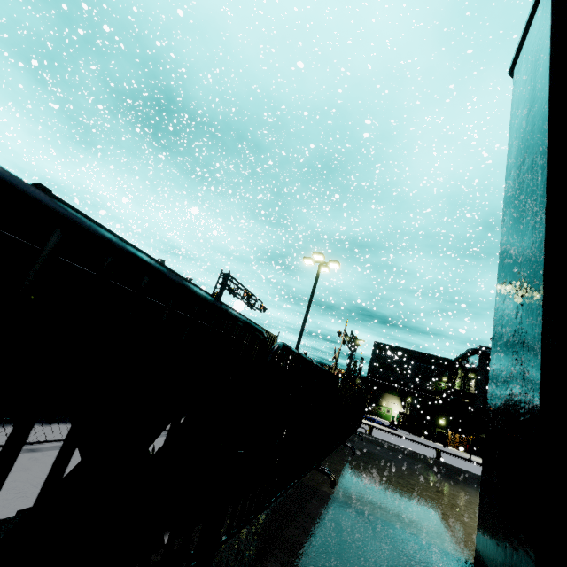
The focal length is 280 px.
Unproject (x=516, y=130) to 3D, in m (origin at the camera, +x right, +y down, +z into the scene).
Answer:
(2.35, -1.54, 2.86)

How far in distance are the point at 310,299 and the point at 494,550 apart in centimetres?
1625

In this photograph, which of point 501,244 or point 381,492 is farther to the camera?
point 381,492

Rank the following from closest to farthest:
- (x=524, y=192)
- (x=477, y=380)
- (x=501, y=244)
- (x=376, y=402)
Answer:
(x=524, y=192), (x=501, y=244), (x=477, y=380), (x=376, y=402)

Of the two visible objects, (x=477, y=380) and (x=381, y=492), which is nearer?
(x=381, y=492)

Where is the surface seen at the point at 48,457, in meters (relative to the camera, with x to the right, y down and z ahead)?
(-3.94, 2.92, 4.75)

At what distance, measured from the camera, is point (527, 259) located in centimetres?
200

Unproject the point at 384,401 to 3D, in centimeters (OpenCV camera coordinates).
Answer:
(2061, 2424, 5809)

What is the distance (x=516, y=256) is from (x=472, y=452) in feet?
158

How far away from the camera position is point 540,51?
8.30 feet

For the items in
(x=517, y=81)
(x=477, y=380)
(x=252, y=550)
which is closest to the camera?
(x=252, y=550)

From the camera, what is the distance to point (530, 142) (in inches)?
93.7

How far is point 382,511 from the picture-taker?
2471mm

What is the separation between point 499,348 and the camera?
223 cm

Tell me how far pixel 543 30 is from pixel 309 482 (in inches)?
182

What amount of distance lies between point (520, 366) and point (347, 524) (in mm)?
1597

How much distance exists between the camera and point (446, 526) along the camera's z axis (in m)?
2.60

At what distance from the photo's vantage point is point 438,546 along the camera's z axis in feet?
7.02

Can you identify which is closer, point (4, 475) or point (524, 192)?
point (4, 475)

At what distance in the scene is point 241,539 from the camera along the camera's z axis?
146cm

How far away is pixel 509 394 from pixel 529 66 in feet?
10.4

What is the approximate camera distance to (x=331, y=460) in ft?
12.1

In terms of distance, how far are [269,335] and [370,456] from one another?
1047 centimetres
